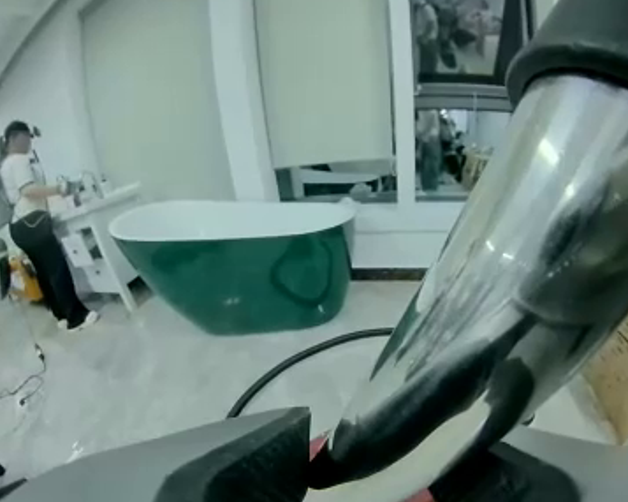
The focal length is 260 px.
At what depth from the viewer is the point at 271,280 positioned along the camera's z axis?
1158 mm

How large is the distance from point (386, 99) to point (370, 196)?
0.67 meters

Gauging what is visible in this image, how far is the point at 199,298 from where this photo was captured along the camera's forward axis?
3.956 feet

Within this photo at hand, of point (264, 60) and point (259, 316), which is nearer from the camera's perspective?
point (259, 316)

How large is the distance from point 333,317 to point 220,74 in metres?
1.53

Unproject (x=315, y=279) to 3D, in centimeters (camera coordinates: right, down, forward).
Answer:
(0.6, 12.6, 120.1)

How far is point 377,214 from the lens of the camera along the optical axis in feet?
4.84

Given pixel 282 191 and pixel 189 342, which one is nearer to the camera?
pixel 189 342

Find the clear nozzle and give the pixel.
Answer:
(574, 203)

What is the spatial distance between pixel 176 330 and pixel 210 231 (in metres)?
0.60

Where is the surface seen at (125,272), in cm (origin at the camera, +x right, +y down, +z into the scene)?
(-135.2, 12.4, 177.3)

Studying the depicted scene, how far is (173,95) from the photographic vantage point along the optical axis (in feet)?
5.52

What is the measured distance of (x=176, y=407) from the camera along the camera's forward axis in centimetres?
94.2

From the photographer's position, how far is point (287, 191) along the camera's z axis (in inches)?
80.86

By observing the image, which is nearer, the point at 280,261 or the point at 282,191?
the point at 280,261

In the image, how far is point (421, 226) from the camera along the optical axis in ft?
4.70

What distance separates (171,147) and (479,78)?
2053 mm

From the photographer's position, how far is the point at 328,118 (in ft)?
4.99
